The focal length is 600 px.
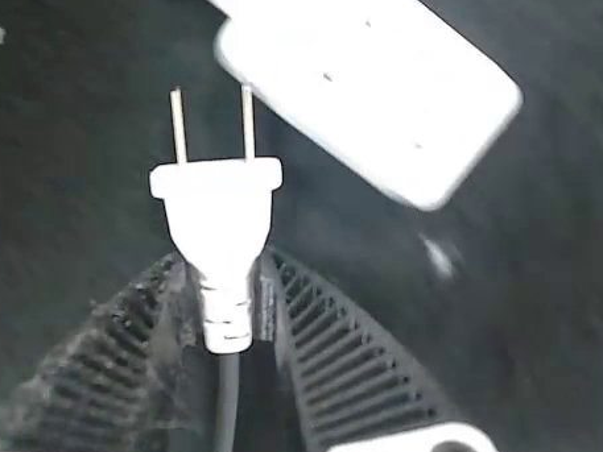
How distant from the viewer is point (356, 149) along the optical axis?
0.350ft

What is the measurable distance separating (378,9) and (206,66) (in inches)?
1.42

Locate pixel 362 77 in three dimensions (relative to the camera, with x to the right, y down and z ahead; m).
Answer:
(0.011, -0.026, 0.104)

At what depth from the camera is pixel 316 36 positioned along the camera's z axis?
0.102 meters

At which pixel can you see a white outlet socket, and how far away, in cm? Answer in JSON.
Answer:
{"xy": [368, 66], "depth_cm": 10.4}

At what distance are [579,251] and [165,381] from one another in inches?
3.88

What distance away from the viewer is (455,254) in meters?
0.137

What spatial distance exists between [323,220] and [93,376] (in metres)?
0.059

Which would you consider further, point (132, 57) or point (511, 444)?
point (511, 444)

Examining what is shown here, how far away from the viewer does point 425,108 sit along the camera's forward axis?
4.22 inches

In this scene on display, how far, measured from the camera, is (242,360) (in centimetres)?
13.1

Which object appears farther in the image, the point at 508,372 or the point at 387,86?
the point at 508,372

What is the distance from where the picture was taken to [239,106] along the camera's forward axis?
121 millimetres

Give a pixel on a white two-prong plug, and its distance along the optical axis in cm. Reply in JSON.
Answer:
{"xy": [217, 204], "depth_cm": 11.2}

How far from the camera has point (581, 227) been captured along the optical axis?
0.141 m

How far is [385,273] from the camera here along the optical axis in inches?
5.35

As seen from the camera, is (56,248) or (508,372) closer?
(56,248)

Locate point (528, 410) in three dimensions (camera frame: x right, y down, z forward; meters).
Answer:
(0.054, 0.044, 0.150)

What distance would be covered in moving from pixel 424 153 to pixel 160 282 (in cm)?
5.4
